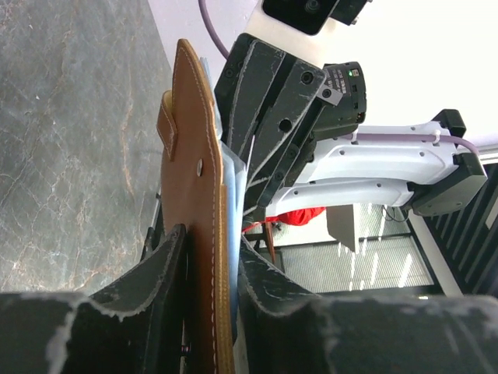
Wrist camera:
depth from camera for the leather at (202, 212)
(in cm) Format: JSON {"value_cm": 11.4}
